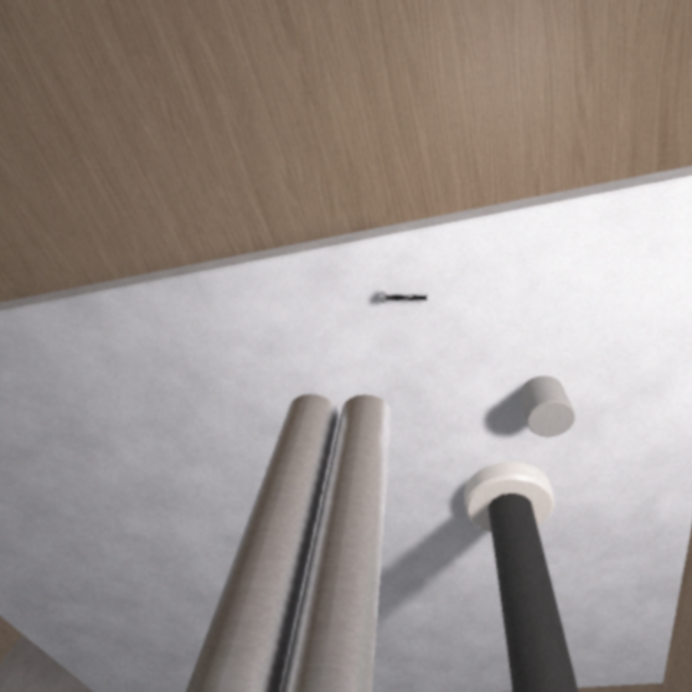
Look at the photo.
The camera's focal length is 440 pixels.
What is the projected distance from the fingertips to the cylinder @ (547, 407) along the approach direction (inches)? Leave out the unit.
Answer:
7.7
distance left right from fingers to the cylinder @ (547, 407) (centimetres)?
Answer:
right: 12.5
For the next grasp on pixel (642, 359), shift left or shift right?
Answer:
right
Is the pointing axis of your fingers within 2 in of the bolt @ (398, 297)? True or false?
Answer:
False.
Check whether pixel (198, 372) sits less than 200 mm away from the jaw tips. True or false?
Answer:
False.
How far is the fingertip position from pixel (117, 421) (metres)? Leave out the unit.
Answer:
0.430
